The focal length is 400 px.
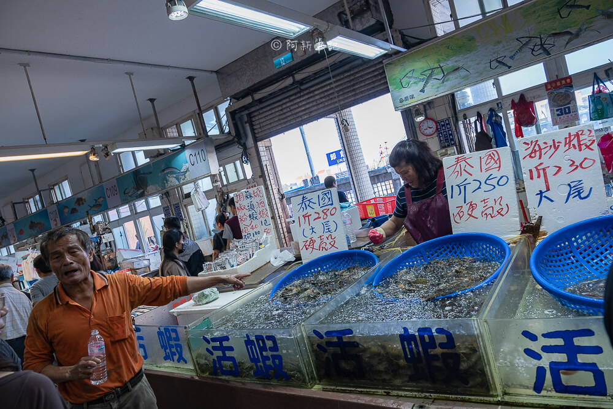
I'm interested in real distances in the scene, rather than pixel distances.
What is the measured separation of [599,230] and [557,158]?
42 centimetres

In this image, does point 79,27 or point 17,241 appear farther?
point 17,241

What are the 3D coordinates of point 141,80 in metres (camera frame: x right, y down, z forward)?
(-2.92, -2.21, 7.10)

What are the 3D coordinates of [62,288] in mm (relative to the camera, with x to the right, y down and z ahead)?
(-1218, 420, 1997)

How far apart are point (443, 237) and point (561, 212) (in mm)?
558

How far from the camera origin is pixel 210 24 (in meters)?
5.61

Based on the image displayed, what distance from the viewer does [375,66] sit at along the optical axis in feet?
20.0

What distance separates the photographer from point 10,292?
4.30m

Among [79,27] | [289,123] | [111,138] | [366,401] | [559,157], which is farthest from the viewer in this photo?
[111,138]

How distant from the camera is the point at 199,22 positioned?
5.46 metres

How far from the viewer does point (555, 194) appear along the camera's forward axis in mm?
1873

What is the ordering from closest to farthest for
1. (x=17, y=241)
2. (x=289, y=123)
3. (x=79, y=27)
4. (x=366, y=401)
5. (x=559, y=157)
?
(x=366, y=401) < (x=559, y=157) < (x=79, y=27) < (x=289, y=123) < (x=17, y=241)

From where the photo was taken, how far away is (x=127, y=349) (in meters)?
2.03

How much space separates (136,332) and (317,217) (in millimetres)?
1357

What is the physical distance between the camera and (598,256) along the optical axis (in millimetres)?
1565

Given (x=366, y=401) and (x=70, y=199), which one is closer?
(x=366, y=401)

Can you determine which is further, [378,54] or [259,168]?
[259,168]

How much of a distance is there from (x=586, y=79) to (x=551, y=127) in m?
0.67

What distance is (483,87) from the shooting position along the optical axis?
5707 millimetres

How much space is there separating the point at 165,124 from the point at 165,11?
4.64 m

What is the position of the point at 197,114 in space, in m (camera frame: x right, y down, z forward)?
(-2.33, -1.93, 8.55)

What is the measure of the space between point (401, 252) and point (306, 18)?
7.65 ft

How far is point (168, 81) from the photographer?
24.6 ft
